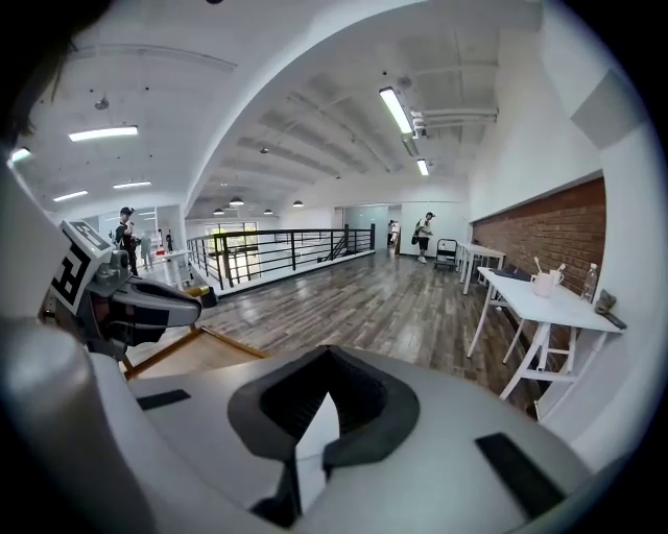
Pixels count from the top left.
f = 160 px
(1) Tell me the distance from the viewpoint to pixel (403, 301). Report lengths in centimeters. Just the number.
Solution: 208.6
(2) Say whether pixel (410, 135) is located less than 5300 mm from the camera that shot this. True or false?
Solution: true
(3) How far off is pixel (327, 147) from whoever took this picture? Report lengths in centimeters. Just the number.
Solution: 397.0
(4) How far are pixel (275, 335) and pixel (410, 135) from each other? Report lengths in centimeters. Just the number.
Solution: 382.4
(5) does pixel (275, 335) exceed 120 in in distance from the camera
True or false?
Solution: false
